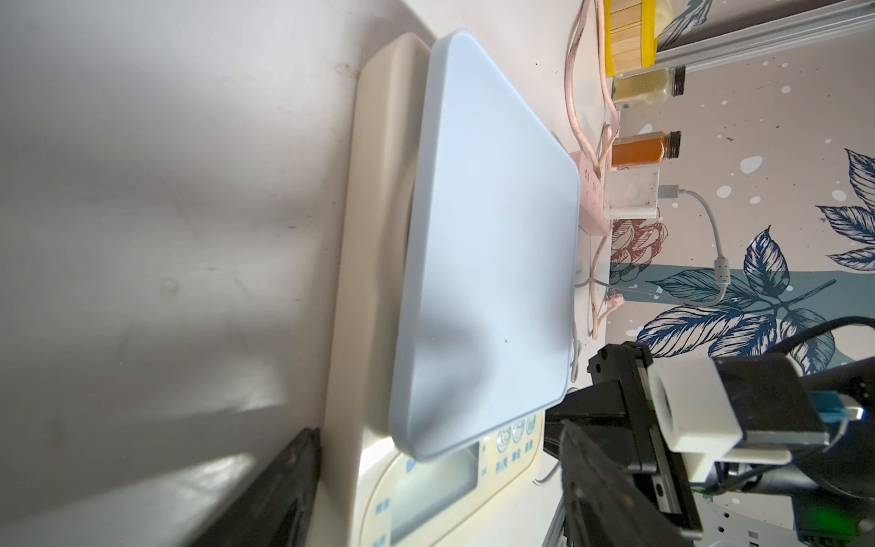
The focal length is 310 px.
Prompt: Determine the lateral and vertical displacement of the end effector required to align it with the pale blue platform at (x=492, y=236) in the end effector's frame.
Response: Right 21 mm, then up 46 mm.

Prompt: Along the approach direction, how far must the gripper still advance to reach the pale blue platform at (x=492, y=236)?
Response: 43 mm.

